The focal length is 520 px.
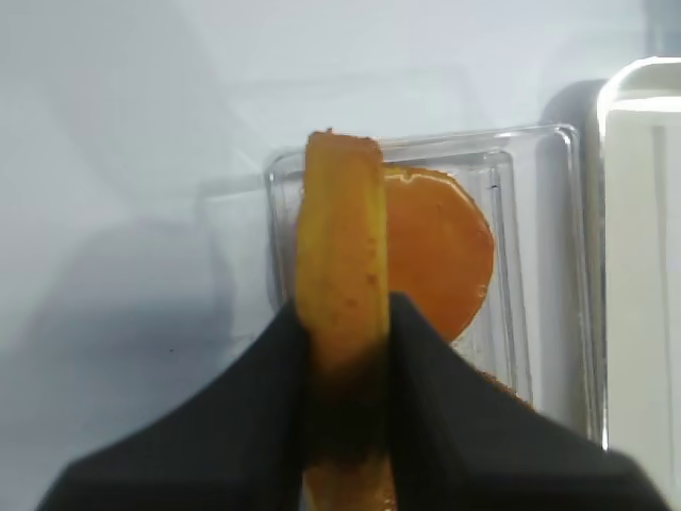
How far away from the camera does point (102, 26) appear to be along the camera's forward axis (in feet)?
0.802

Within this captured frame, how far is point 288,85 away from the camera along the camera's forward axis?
0.255m

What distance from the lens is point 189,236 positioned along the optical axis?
25.6cm

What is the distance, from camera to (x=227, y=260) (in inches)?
10.18

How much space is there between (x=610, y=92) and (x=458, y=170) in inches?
3.40

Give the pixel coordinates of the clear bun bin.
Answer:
[532, 266]

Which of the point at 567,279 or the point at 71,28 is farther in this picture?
the point at 567,279

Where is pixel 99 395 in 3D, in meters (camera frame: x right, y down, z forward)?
(-0.118, 0.080, 0.257)

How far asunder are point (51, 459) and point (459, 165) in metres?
0.248

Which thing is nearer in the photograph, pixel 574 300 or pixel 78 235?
pixel 78 235

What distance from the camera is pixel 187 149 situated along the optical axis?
0.829 feet

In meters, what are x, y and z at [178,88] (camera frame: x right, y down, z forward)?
(-0.078, -0.068, 0.250)

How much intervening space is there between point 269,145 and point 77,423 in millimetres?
165

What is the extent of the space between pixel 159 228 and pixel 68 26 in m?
0.101

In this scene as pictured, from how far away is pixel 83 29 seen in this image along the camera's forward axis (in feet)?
0.799

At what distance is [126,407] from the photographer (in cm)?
25.9

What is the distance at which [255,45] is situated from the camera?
0.252 meters

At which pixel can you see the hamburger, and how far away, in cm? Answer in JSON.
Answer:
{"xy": [342, 256], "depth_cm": 10.2}

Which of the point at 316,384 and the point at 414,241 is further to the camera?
the point at 414,241
